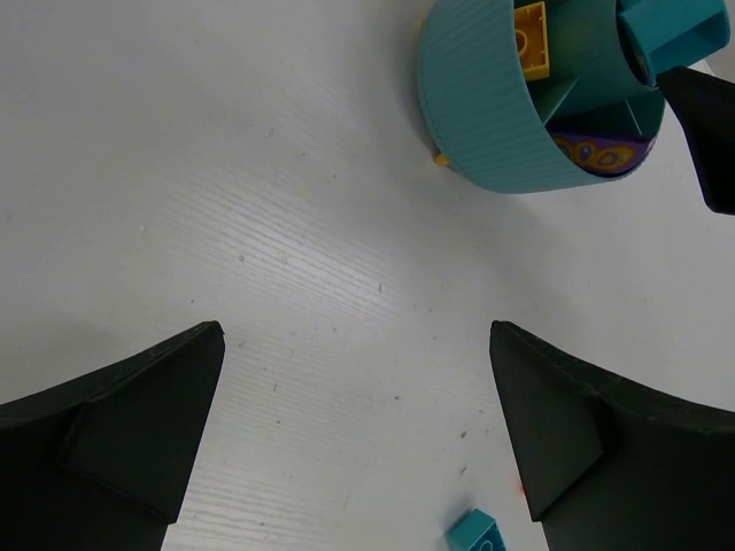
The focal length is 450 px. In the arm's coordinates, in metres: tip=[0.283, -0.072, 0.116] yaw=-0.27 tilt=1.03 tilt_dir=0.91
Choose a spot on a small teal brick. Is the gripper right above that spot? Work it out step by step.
Small teal brick: at (476, 533)
Going straight down, the gripper lands at: (249, 315)
Offset right in the picture ≈ 0.157 m
Offset up in the picture ≈ -0.157 m
Picture right, in the arm's axes = (cos(yaw), sin(yaw)) = (cos(-0.27), sin(-0.27)) = (0.964, -0.267)
Picture up, in the arm's axes = (-sin(yaw), cos(yaw)) = (0.267, 0.964)
Move = offset right * picture right + offset up * picture up = 0.157 * (0.964, -0.267) + (-0.157) * (0.267, 0.964) = (0.109, -0.193) m
Goal = tip + move = (0.283, -0.072) + (0.109, -0.193) = (0.392, -0.265) m
Length of the move = sqrt(0.109^2 + (-0.193)^2) = 0.222 m
Lined up (within 0.02 m)? 0.222 >= 0.02, so no
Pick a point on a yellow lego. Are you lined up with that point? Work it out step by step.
Yellow lego: at (532, 39)
Going straight down, the gripper lands at: (249, 315)
Offset right in the picture ≈ 0.115 m
Offset up in the picture ≈ 0.142 m
Picture right, in the arm's axes = (cos(yaw), sin(yaw)) = (cos(-0.27), sin(-0.27)) = (0.964, -0.267)
Picture up, in the arm's axes = (-sin(yaw), cos(yaw)) = (0.267, 0.964)
Move = offset right * picture right + offset up * picture up = 0.115 * (0.964, -0.267) + 0.142 * (0.267, 0.964) = (0.149, 0.106) m
Goal = tip + move = (0.283, -0.072) + (0.149, 0.106) = (0.432, 0.034) m
Length of the move = sqrt(0.149^2 + 0.106^2) = 0.183 m
Lined up (within 0.02 m)? 0.183 >= 0.02, so no
